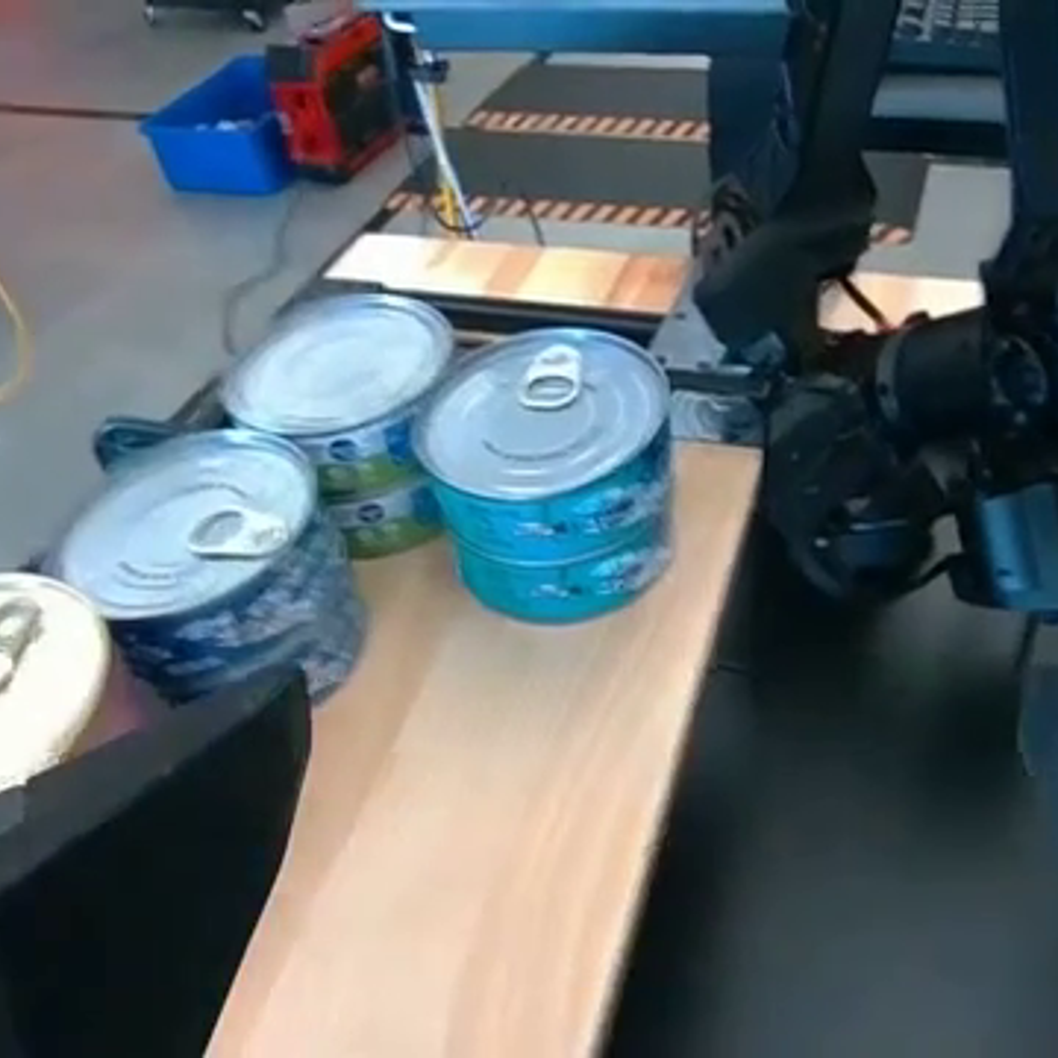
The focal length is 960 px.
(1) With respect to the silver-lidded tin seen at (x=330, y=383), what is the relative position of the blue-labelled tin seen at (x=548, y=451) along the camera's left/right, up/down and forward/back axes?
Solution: right 3.2 inches; down 1.1 inches; back 1.5 inches
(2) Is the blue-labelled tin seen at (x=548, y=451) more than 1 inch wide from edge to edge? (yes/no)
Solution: yes
